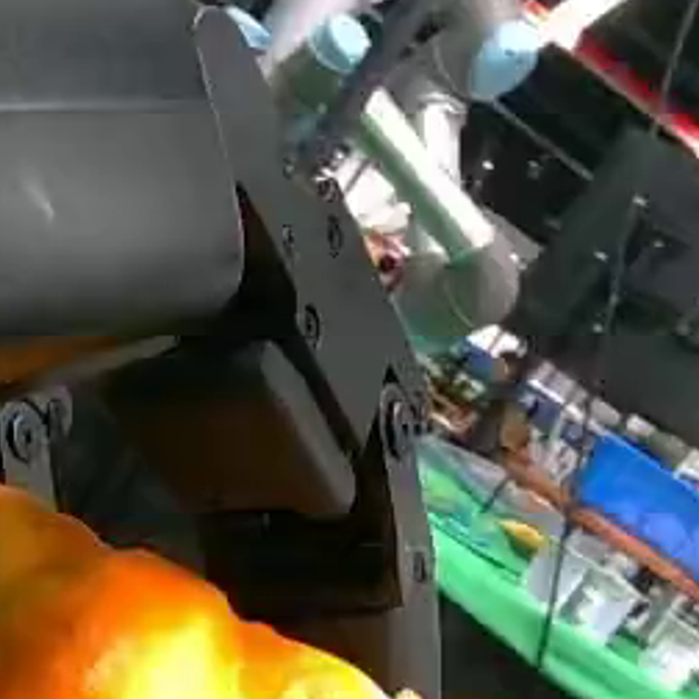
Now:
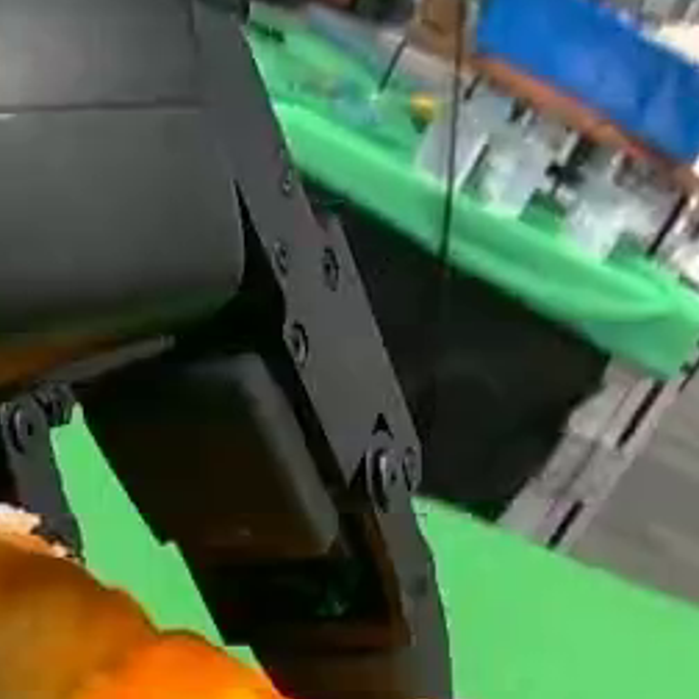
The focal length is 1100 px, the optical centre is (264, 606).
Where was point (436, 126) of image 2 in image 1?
[541, 557]
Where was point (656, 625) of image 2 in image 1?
out of view
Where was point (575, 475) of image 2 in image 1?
out of view
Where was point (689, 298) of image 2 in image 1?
out of view
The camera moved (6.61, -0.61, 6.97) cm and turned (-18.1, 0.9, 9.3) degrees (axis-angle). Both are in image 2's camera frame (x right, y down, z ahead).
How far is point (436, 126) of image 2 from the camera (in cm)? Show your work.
In image 1: (541, 557)
Lens distortion: too large to triangulate
Depth ≈ 87.1 cm
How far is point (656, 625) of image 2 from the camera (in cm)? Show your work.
In image 1: out of view, so can't triangulate
Depth ≈ 52.7 cm
